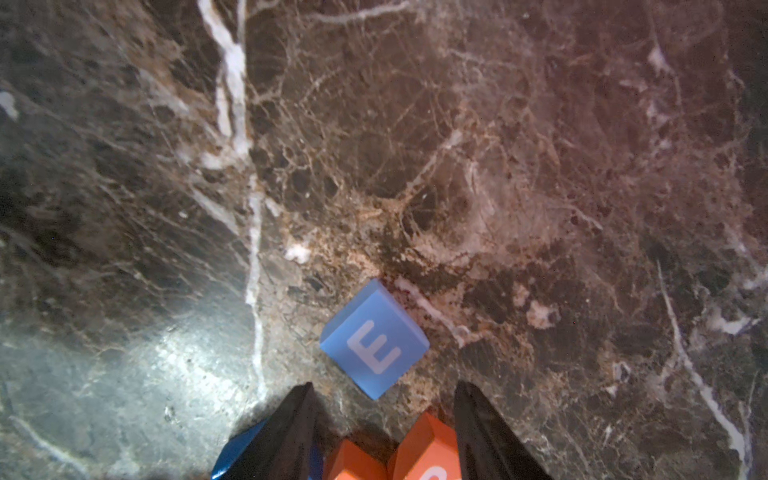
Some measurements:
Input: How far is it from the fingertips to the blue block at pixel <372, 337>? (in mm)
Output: 20
